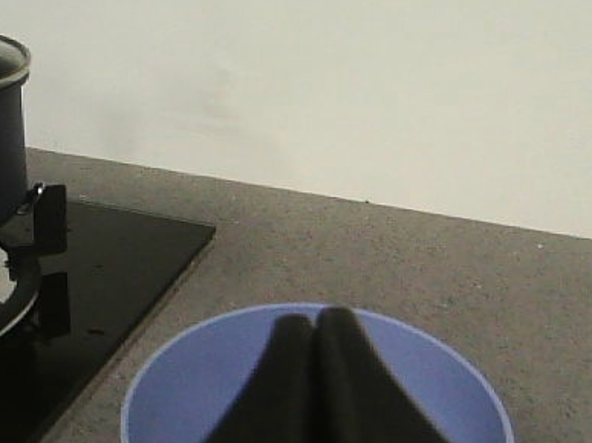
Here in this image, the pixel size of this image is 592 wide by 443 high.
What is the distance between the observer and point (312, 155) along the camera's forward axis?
0.658 meters

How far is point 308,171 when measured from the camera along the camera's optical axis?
2.186 feet

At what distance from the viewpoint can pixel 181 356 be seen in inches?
13.09

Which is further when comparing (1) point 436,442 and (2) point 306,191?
(2) point 306,191

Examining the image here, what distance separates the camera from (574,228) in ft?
2.085

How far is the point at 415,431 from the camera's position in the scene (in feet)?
0.263

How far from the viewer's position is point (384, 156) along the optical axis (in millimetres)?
645

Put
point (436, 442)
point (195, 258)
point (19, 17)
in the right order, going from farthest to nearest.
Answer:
point (19, 17), point (195, 258), point (436, 442)

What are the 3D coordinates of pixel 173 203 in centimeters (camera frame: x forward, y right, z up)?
(62.2, -10.1, 1.5)

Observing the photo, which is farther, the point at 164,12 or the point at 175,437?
the point at 164,12

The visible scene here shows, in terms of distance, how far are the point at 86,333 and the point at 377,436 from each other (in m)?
0.393

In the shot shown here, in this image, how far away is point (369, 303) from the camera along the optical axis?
1.662 feet

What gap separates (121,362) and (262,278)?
125 mm

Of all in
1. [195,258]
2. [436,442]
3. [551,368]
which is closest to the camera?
[436,442]

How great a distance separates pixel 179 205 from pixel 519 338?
0.948 feet

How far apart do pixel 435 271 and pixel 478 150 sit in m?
0.132

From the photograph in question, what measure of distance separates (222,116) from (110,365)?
29.0 cm

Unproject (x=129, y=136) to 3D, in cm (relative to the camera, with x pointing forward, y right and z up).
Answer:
(68.9, -15.3, 7.8)

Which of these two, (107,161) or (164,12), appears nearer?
(164,12)

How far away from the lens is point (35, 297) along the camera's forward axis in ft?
1.536

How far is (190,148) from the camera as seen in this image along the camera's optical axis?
26.79 inches

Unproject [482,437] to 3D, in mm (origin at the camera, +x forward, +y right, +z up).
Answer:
(303, 74, -85)

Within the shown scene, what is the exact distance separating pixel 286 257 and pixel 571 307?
20.2 cm
